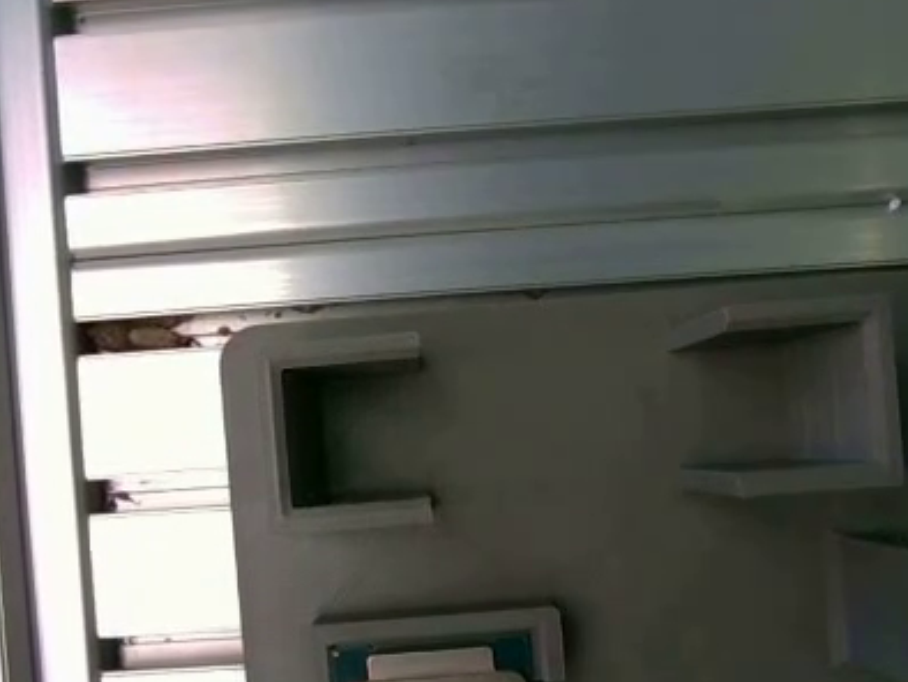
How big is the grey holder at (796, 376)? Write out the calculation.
Real size ~ 3.7 cm
Edge pixels: (777, 303), (794, 491)
Apparent size = sqrt((794 - 777)**2 + (491 - 303)**2) = 189 px
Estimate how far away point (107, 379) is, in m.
0.23
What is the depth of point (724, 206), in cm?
22.3
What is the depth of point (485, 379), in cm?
21.9
